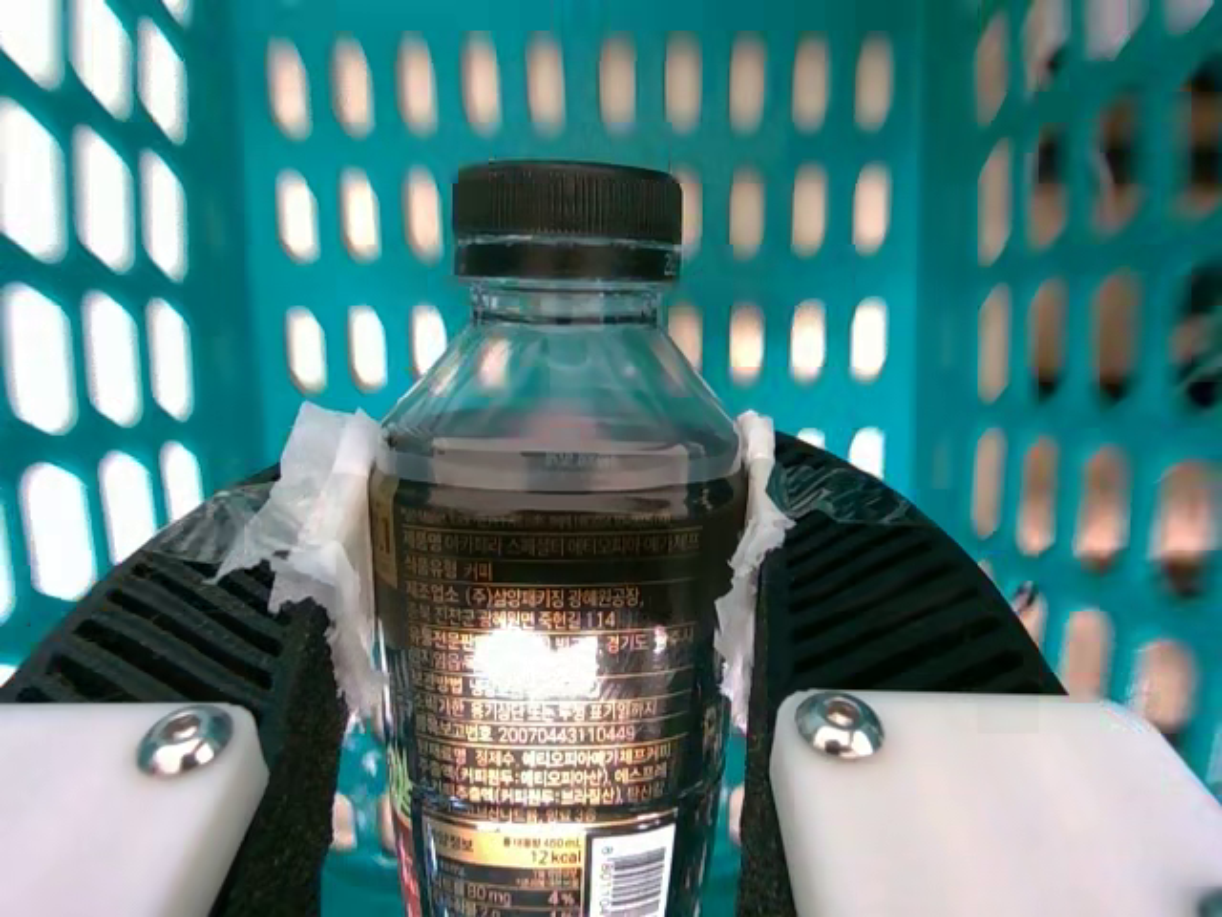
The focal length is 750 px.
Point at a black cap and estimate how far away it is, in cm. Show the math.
Pixel: (531, 218)
Edge pixels: (567, 163), (567, 277)
Apparent size = 277 - 163 = 114 px
Physical size: about 1.5 cm
Distance from the camera = focal length * physical size / apparent size = 750 * 1.5 / 114 = 9.9 cm
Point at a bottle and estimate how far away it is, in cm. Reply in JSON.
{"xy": [558, 488], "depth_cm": 9.6}
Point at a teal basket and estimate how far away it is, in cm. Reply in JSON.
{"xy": [951, 224], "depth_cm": 19.6}
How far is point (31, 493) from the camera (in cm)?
14.2
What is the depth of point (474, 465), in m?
0.10
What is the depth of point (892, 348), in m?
0.21
